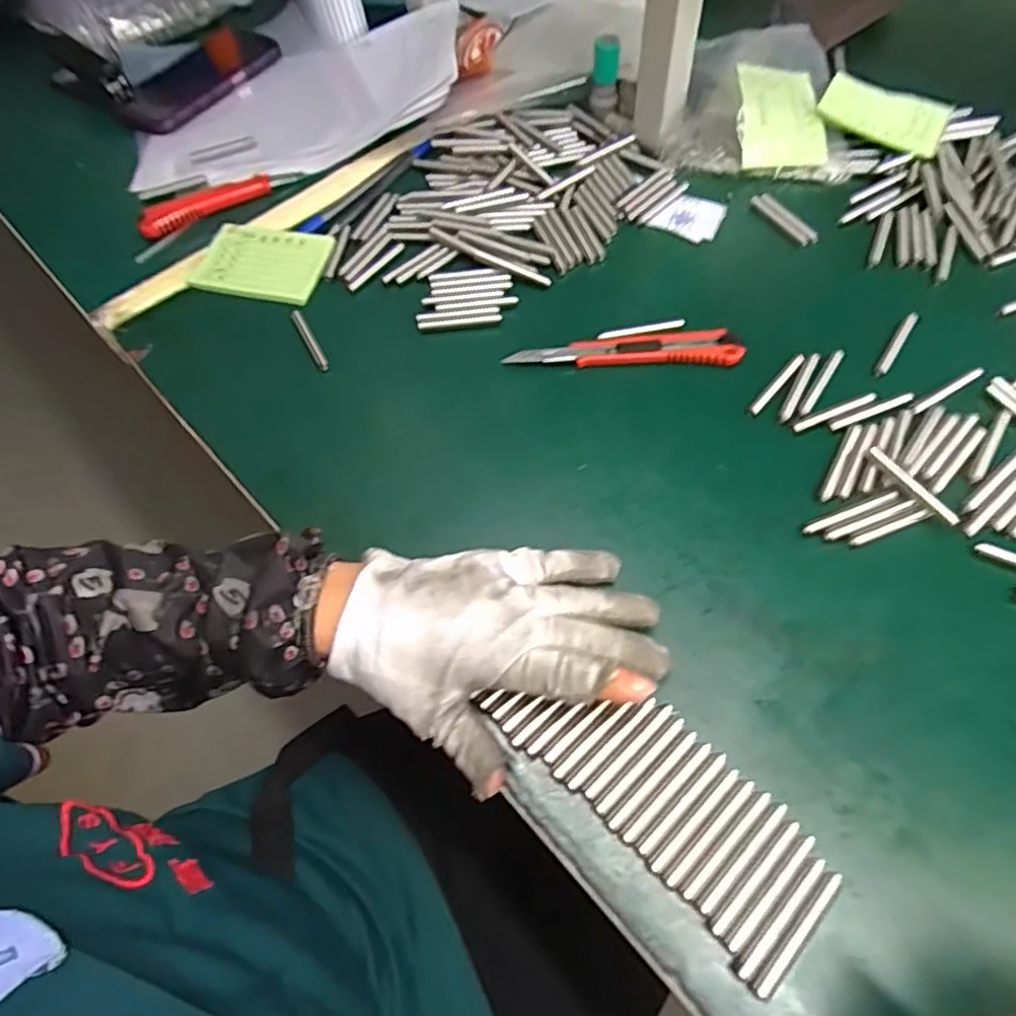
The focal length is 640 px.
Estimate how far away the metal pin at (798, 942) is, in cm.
26.7
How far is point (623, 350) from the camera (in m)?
0.418
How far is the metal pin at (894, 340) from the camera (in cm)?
41.7
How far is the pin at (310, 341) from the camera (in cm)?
45.0
